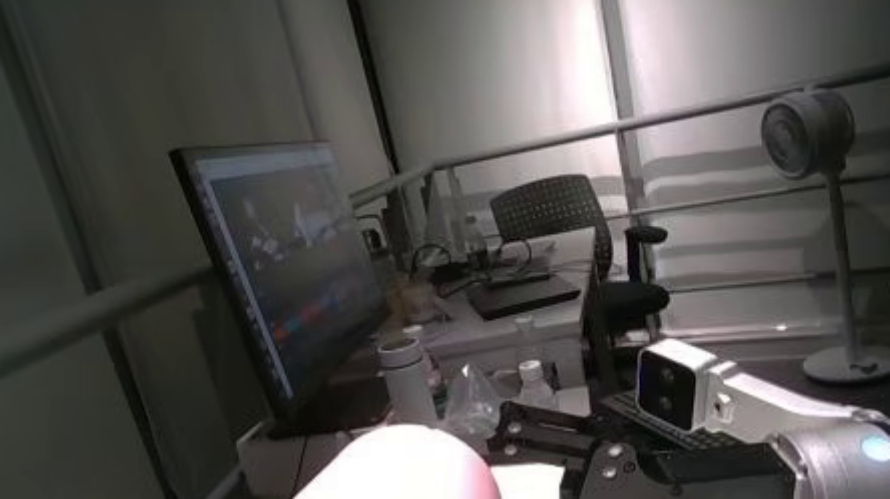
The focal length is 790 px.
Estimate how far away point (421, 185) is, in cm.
325.5
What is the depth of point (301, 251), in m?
1.286
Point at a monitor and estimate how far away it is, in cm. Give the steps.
Pixel: (277, 273)
Edge pixels: (247, 146), (335, 368)
Span in the image = √((335 - 247)² + (368 - 146)²) = 239 px
Physical span ≈ 37.0 cm
Depth = focal length · physical span / span in the image = 790 · 37.0 / 239 = 122.3 cm
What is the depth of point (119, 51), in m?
1.582
